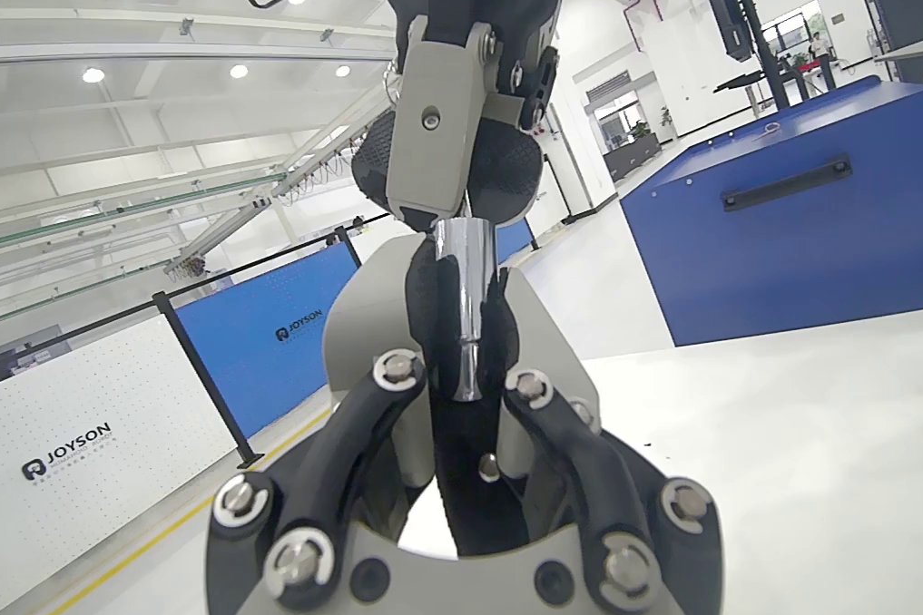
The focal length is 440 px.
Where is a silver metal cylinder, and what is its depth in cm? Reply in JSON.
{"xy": [464, 239], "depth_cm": 11.8}
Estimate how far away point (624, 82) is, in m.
7.35
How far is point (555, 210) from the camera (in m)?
6.44
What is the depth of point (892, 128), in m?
0.45
